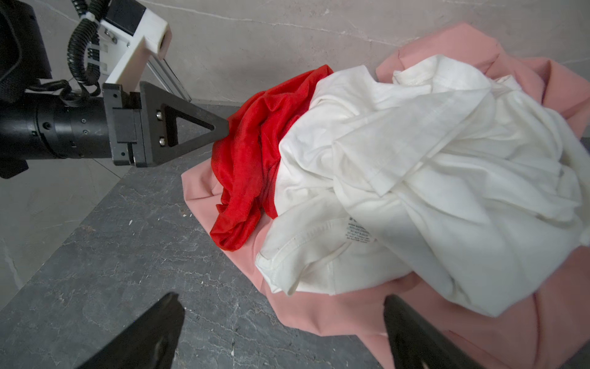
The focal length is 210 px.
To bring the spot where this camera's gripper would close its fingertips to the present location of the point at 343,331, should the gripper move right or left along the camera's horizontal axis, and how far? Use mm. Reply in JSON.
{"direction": "right", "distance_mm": 53}

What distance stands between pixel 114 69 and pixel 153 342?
200 mm

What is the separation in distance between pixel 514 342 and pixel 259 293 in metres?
0.221

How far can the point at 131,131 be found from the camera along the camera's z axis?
0.570 ft

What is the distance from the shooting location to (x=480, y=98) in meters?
0.167

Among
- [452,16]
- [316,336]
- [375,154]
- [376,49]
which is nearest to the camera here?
[375,154]

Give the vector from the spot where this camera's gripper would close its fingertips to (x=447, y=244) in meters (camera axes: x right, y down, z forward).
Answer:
(0.114, -0.012, 0.046)

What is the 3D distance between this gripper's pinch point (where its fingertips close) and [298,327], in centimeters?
12.6

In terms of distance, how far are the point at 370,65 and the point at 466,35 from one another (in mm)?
121

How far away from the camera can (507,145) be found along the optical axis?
0.604ft

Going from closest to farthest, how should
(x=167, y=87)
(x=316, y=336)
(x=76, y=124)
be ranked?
(x=76, y=124) < (x=316, y=336) < (x=167, y=87)

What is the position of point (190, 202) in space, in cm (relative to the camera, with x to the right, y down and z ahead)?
(-15.1, 2.8, 34.1)

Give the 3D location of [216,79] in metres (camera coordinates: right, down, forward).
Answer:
(-0.169, -0.250, 0.528)

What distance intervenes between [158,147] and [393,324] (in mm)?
201

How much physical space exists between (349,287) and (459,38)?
0.914 feet

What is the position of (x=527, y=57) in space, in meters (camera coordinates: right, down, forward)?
(0.277, -0.134, 0.234)

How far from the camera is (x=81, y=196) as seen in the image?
1.685 ft

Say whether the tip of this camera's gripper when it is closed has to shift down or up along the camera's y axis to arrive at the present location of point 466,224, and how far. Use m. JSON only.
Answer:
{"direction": "up", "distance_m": 0.025}

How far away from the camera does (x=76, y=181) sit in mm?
499

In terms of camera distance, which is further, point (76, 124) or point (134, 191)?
point (134, 191)

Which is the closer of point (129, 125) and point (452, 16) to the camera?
point (129, 125)

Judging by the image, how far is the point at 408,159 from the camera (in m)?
0.154

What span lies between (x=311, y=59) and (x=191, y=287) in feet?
1.291

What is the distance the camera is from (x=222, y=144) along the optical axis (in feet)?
0.806

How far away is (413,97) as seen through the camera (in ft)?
0.686

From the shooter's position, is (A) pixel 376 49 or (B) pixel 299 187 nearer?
(B) pixel 299 187

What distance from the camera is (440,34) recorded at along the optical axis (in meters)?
0.241
